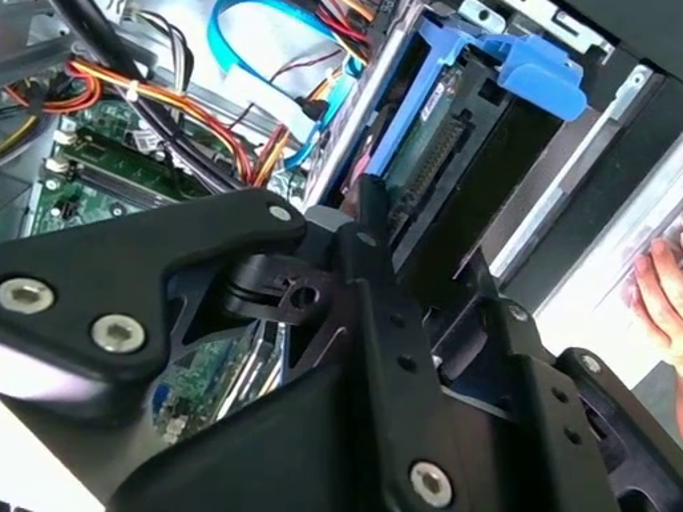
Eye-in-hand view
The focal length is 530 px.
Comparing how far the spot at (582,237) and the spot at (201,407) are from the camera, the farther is the spot at (201,407).
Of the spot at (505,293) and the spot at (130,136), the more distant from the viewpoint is the spot at (130,136).
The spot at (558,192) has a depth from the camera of twenty centimetres.
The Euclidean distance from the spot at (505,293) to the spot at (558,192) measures five centimetres.
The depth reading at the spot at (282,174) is thirty centimetres.
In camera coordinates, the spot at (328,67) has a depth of thirty-three centimetres.
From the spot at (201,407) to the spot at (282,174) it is twenty-four centimetres.
